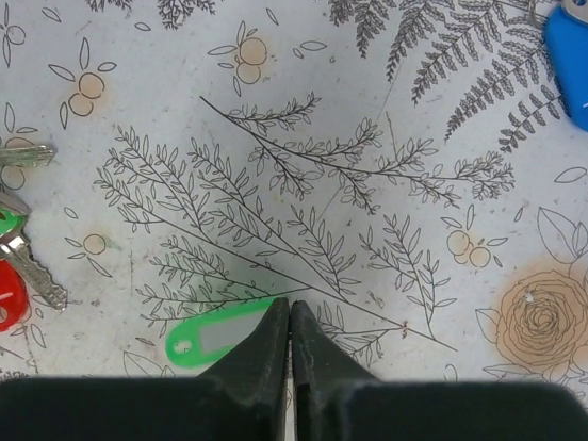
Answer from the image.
fingertips → the small metal key @ (10, 246):
4.3 inches.
the blue tag @ (583, 54) axial distance ahead of gripper:
2.7 inches.
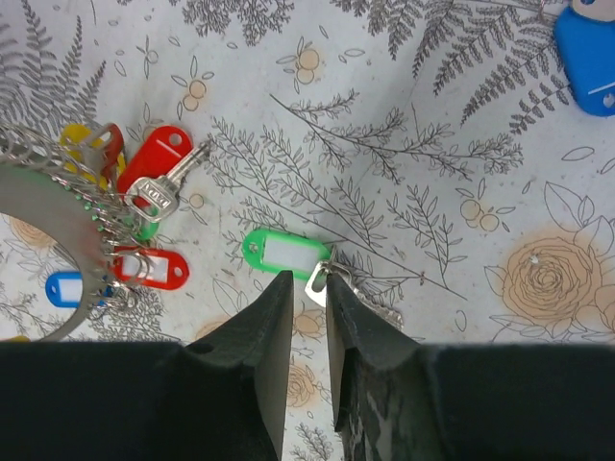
fingertips → the red-tagged key @ (167, 274):
4.1 inches.
the cloth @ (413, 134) axial distance ahead of gripper:
2.6 inches.
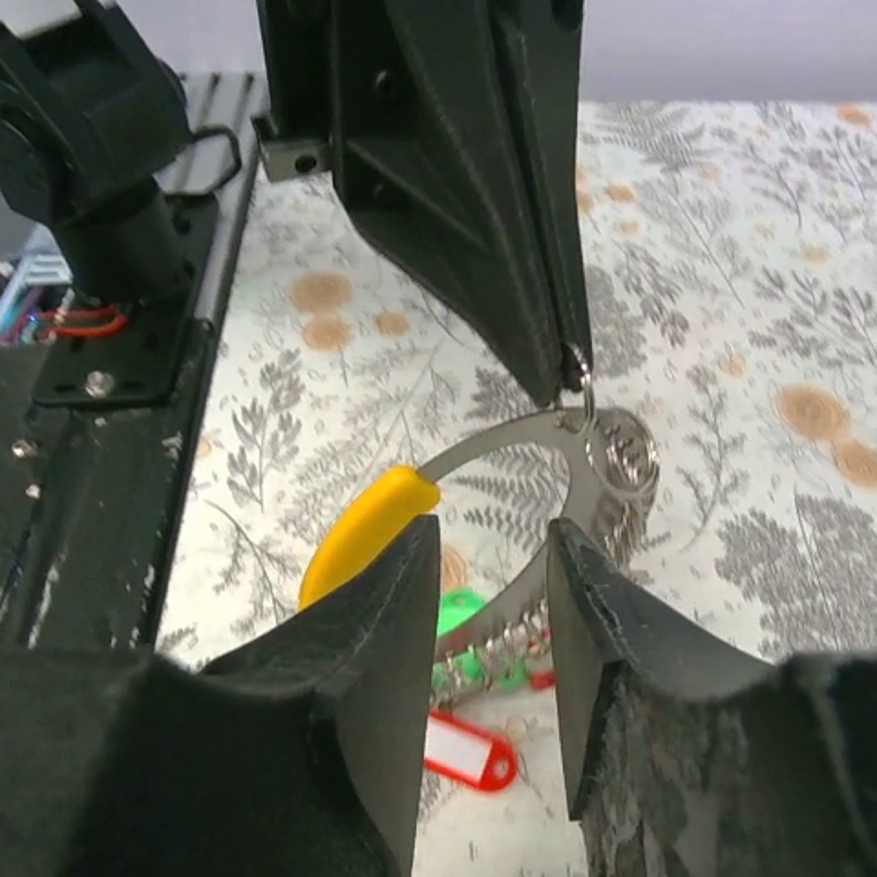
fingertips → the red-tagged key @ (463, 753):
6.4 inches.
the yellow segment axial distance ahead of gripper:
0.7 inches.
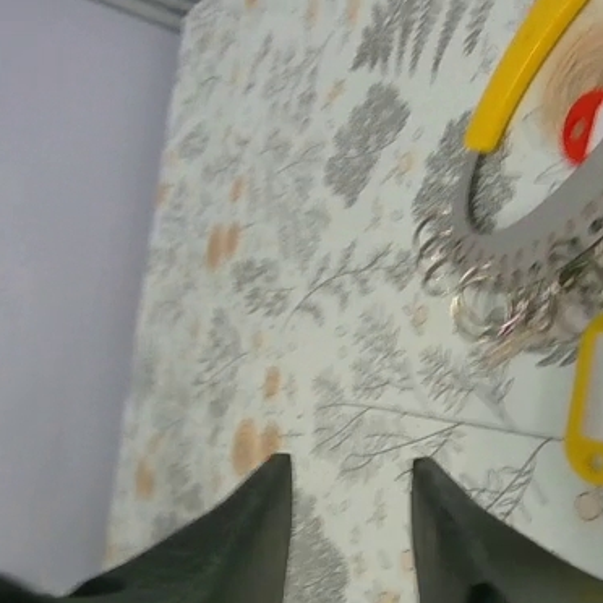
fingertips → the yellow grip @ (504, 83):
5.9 inches.
the red-tagged key axial distance ahead of gripper:
3.9 inches.
